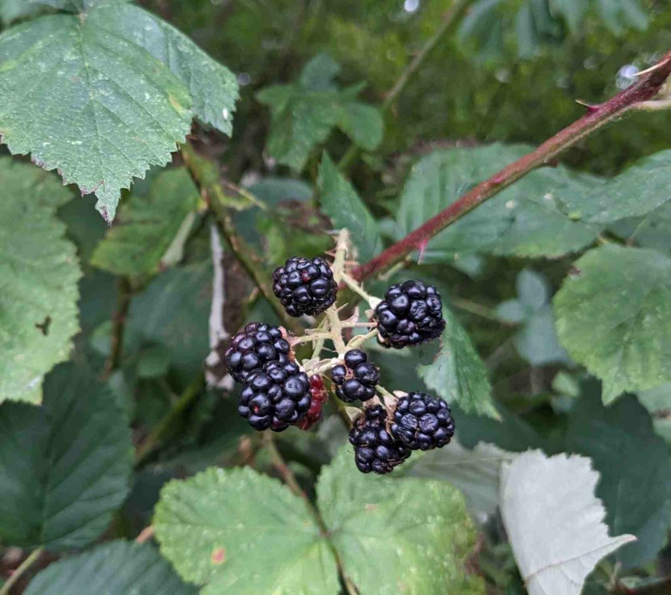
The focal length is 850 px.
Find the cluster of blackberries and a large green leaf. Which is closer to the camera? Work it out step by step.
Cluster of blackberries: pixel (350, 379), depth ≈ 21.5 cm
Large green leaf: pixel (500, 214), depth ≈ 27.7 cm
Compare the depths: 21.5 < 27.7
Answer: cluster of blackberries
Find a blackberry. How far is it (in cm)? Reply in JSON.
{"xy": [275, 396], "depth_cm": 21.0}
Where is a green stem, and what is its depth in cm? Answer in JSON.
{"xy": [169, 419], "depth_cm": 35.6}
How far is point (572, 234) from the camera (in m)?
0.29
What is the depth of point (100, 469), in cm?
29.0
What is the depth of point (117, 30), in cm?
24.3
